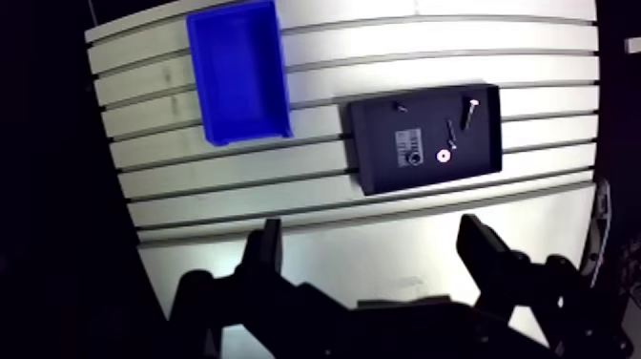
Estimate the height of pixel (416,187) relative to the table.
Its height is 0.015 metres.
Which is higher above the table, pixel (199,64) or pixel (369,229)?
It's pixel (199,64).
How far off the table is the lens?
The camera is at 0.486 metres.
